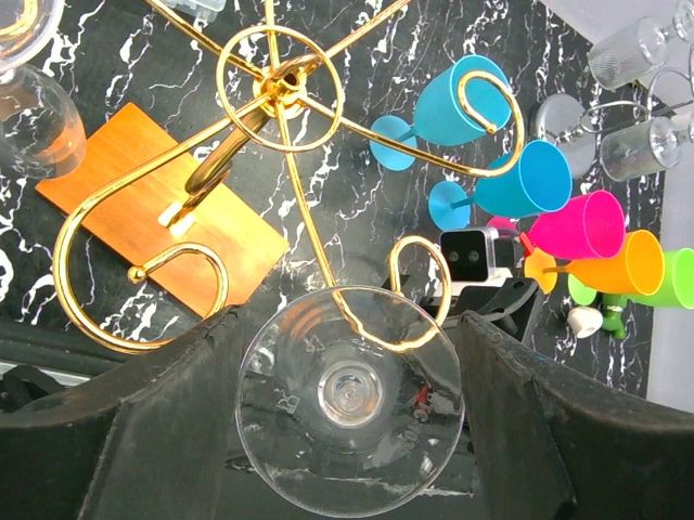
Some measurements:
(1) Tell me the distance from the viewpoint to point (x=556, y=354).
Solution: About 732 mm.
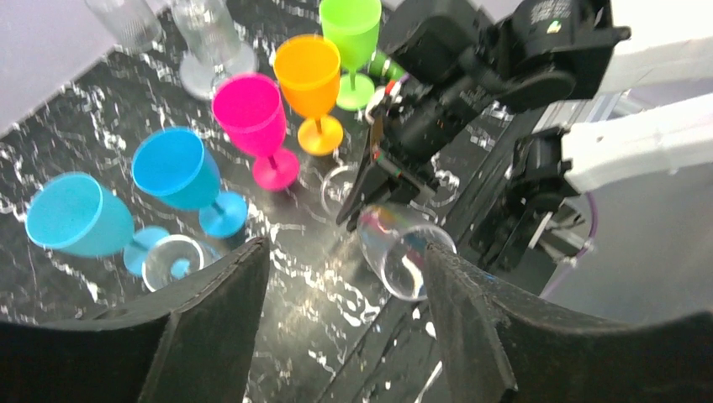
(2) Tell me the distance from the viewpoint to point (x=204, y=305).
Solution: About 84 mm.
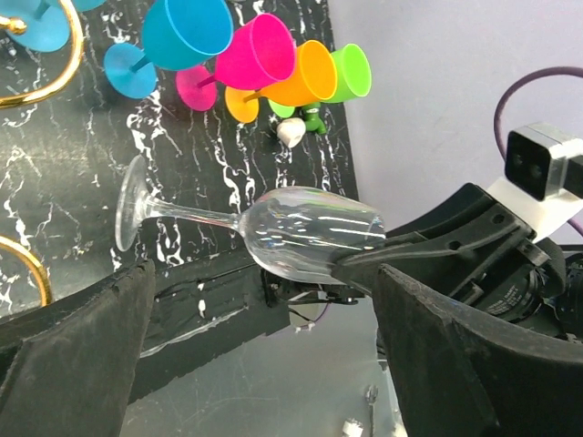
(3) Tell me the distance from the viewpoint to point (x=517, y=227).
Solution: About 258 mm.
